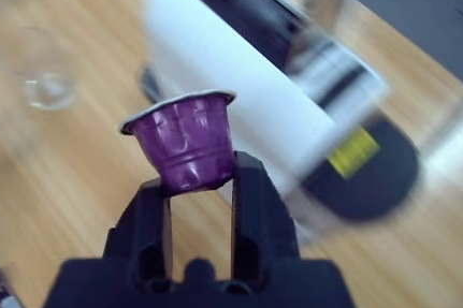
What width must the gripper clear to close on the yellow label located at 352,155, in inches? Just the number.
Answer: 0.9
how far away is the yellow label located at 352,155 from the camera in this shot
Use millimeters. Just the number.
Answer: 263
